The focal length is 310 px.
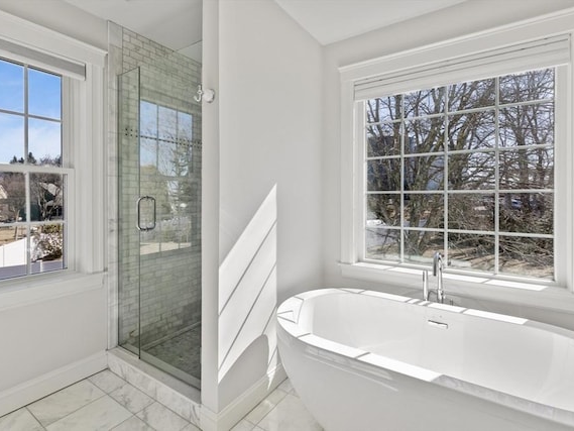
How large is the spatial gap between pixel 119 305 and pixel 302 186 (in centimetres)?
172

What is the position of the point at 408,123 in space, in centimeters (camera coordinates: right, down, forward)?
(95, -72, 247)

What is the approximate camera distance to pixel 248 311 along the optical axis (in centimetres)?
195

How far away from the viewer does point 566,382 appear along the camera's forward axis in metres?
1.52

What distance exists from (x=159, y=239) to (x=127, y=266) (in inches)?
13.9

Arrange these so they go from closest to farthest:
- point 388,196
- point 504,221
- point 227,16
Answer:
point 227,16 → point 504,221 → point 388,196

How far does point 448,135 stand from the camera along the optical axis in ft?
7.53

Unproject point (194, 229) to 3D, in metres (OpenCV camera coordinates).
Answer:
(-0.68, 0.10, 2.30)

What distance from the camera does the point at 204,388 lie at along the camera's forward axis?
5.91 feet

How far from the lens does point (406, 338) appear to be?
6.65ft

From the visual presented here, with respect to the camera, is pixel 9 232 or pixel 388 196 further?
pixel 388 196

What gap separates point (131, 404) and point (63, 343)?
0.67 meters

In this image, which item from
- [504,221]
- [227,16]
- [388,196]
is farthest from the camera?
[388,196]

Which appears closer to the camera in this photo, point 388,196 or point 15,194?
point 15,194

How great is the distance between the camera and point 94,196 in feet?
7.72

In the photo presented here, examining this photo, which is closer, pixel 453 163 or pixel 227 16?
pixel 227 16

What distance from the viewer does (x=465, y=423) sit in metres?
1.13

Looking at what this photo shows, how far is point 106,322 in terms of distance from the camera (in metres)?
2.40

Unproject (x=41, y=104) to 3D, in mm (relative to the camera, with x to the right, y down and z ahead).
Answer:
(-1675, -758, 2134)

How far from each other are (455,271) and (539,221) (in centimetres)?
59

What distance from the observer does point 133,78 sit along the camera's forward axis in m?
2.39

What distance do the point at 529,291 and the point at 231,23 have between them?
2356mm

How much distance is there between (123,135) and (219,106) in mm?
1165
